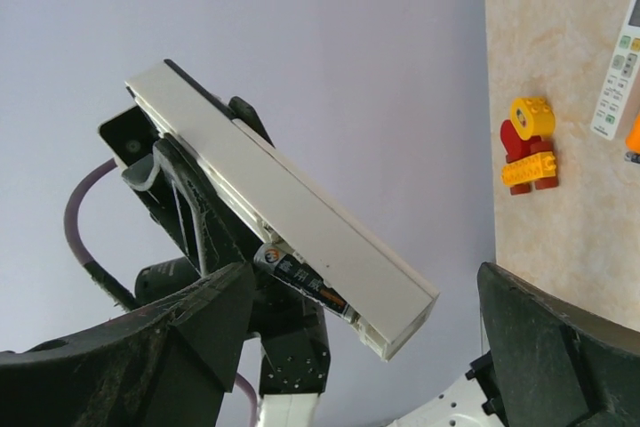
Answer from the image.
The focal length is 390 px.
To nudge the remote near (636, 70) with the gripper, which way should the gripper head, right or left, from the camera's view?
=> right
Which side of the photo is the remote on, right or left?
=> right
